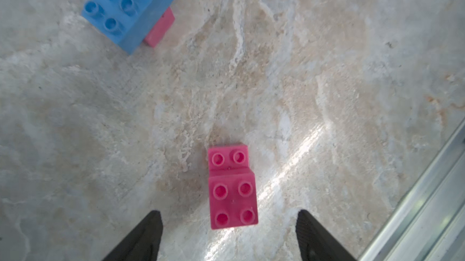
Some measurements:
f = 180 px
Of the two objects the pink block at (232, 191) and the pink brick at (166, 21), the closer one to the fingertips is the pink block.
Vertical direction in the photo, the blue brick at (125, 9) to the pink block at (232, 191): down.
In the image, the sideways direction toward the blue brick at (125, 9) for the gripper is left.
